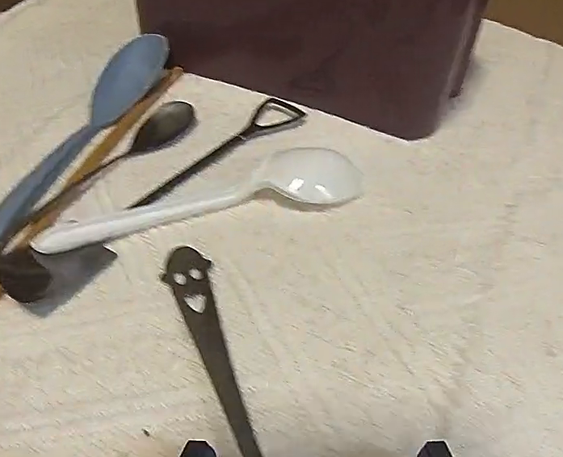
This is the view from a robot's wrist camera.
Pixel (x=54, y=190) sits 19.9 cm from the camera.
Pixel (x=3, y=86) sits 27.8 cm from the camera.
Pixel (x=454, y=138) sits 23.0 cm from the camera.
